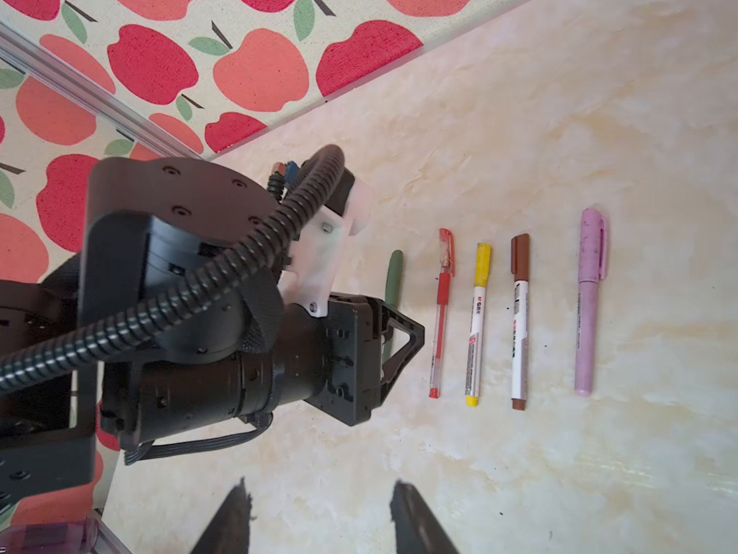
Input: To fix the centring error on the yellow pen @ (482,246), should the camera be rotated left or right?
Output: right
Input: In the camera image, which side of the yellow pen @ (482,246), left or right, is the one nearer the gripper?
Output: left
